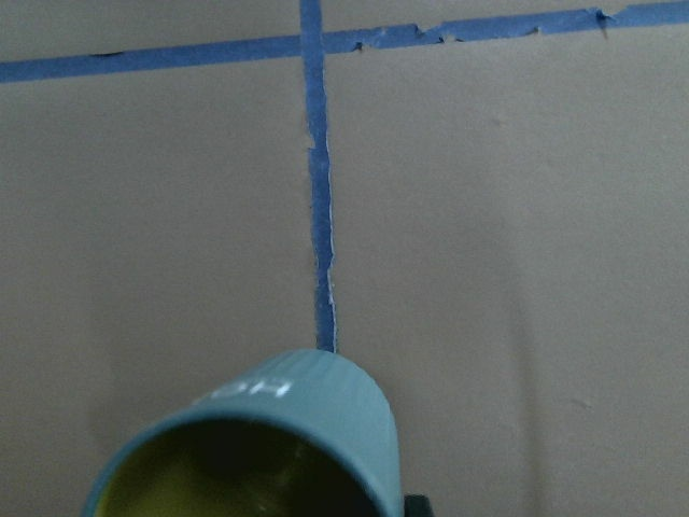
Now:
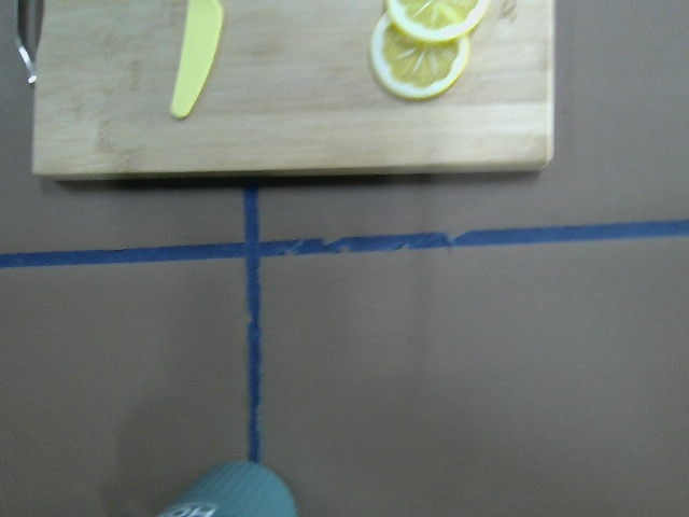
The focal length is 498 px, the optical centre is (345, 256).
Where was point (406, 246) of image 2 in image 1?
[540, 29]
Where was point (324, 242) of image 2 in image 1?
[419, 30]
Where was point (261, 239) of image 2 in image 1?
[325, 29]
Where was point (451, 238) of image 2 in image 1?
[606, 17]
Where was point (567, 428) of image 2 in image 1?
out of view
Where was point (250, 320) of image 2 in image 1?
[313, 144]
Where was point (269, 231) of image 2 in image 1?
[337, 16]
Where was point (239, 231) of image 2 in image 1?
[292, 19]
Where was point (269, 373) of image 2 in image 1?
[344, 220]
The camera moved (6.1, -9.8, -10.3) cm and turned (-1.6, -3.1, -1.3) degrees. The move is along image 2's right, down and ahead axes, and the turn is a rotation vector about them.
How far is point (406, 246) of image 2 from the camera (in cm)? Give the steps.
Match in image 1: (540, 29)
Lens distortion: small
Corrected for the turn = (540, 29) rotated by (1.6, 3.1, 1.3) degrees = (580, 11)
Shift in y = 11 - 246 = -235 px
Pixels from centre = 11 - 256 = -245 px
Depth = (focal length · move down - pixels from centre · move ahead) / shift = (498 · (-9.8) - (-245) · (-10.3)) / (-235) = (-4880.4 - 2523.5) / (-235) = -7403.9 / (-235) = 31.5 cm
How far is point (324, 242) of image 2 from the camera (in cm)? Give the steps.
Match in image 1: (419, 30)
Lens distortion: small
Corrected for the turn = (419, 30) rotated by (1.6, 3.1, 1.3) degrees = (453, 13)
Shift in y = 13 - 242 = -229 px
Pixels from centre = 13 - 256 = -243 px
Depth = (focal length · move down - pixels from centre · move ahead) / shift = (498 · (-9.8) - (-243) · (-10.3)) / (-229) = (-4880.4 - 2502.9) / (-229) = -7383.3 / (-229) = 32.2 cm
